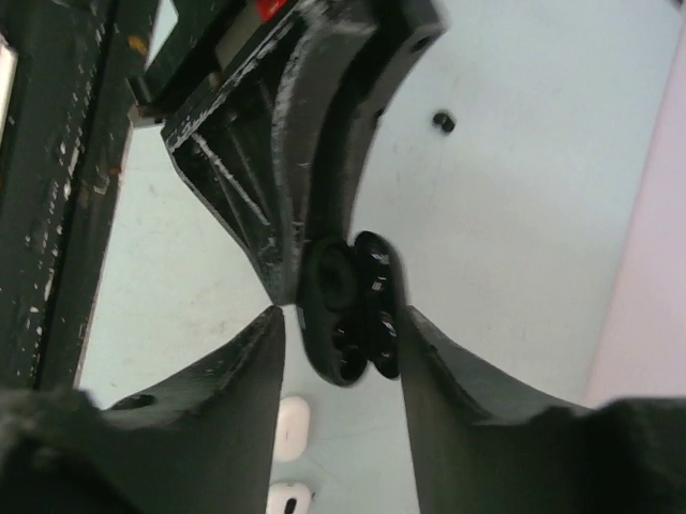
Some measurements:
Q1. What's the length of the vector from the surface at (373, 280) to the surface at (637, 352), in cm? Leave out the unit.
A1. 65.6

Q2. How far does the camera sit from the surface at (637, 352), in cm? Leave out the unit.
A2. 67.6

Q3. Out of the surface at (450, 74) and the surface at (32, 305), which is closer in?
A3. surface at (32, 305)

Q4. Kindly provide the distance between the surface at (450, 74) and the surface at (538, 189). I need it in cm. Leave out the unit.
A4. 20.1

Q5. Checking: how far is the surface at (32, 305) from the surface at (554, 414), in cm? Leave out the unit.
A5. 40.5

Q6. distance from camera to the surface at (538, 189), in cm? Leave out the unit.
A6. 60.3

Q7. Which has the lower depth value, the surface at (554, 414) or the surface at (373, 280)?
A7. surface at (554, 414)

